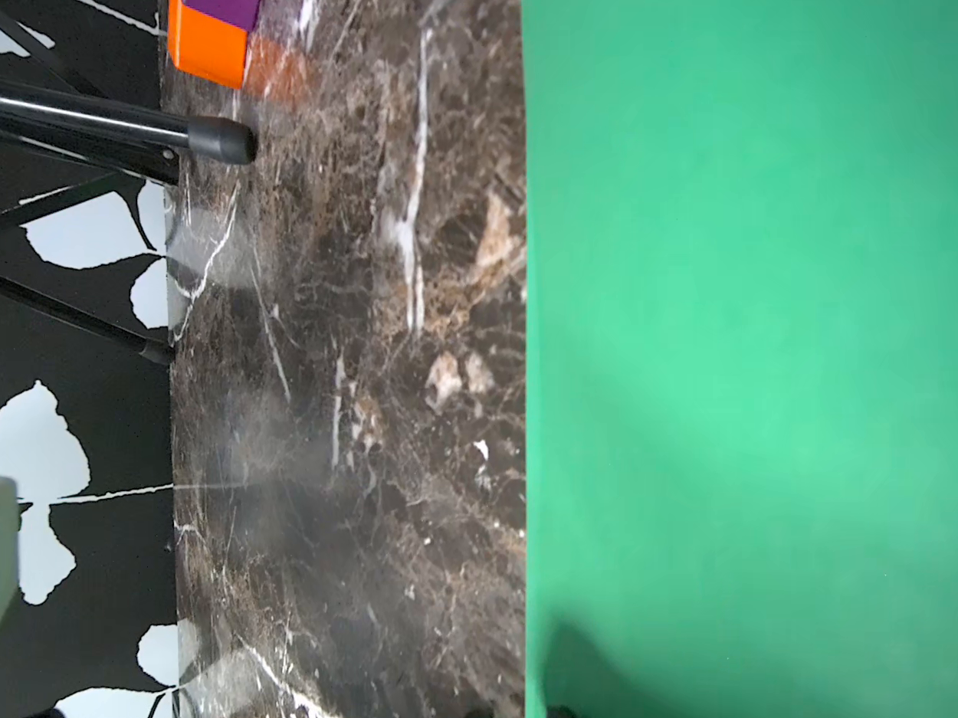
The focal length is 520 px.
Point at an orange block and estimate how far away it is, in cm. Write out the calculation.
Location: (207, 44)
Opposite edges: (182, 70), (216, 19)
Size in pixels = sqrt((216 - 182)^2 + (70 - 19)^2) = 61 px
True size: about 2.8 cm
Distance from the camera = focal length * true size / size in pixels = 520 * 2.8 / 61 = 23.9 cm
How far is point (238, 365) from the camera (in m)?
0.287
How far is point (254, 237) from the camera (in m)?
0.254
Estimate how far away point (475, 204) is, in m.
0.118
